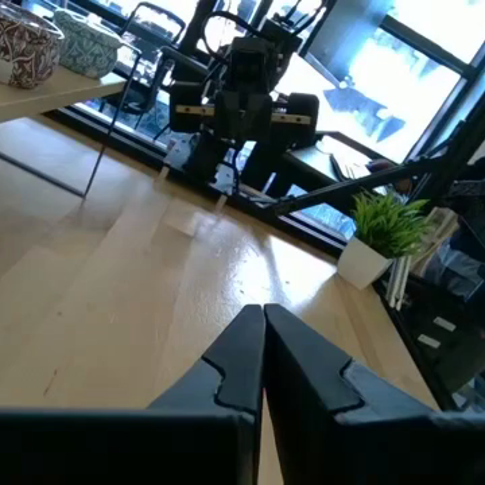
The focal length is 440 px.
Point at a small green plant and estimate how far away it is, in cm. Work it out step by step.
Pixel: (391, 221)
Edge pixels: (357, 226), (427, 226)
Size in the image = 427 - 357 = 70 px
Real size ≈ 10.8 cm
Distance = focal length * real size / size in the image = 440 * 10.8 / 70 = 67.9 cm
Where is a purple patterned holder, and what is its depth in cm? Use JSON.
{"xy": [7, 41], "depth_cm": 24.5}
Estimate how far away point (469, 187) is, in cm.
95.0
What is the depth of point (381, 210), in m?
0.67
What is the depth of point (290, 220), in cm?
78.9
